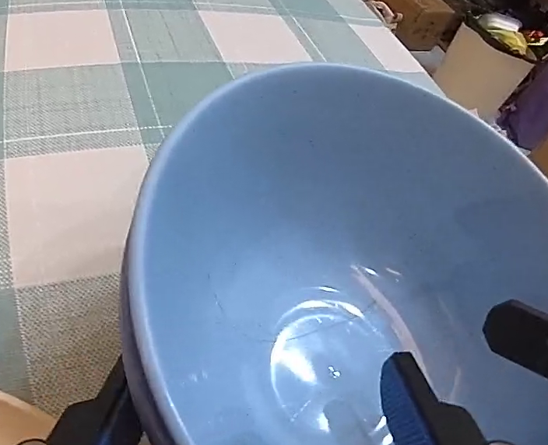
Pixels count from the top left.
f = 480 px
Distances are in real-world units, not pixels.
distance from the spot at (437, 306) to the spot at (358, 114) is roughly 0.095 meters
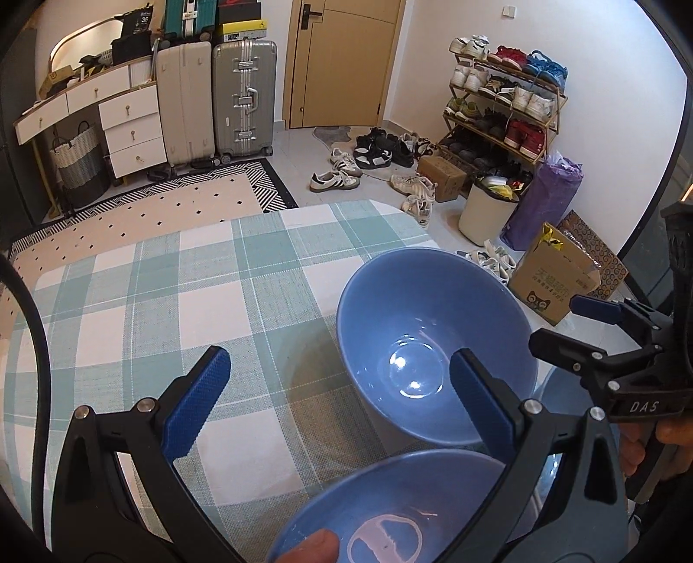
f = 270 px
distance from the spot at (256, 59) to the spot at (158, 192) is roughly 1.126 meters
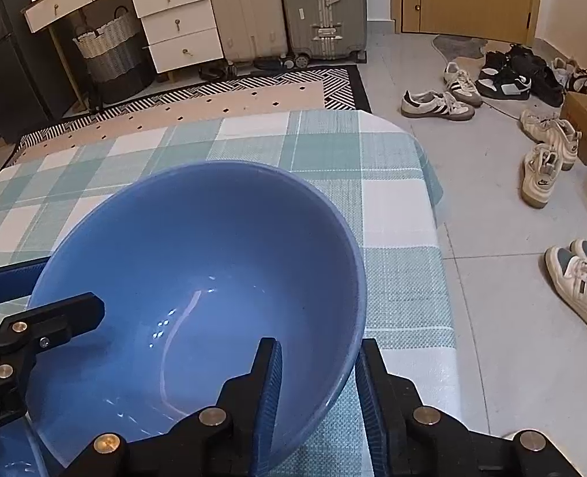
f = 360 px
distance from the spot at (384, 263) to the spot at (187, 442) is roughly 0.228 meters
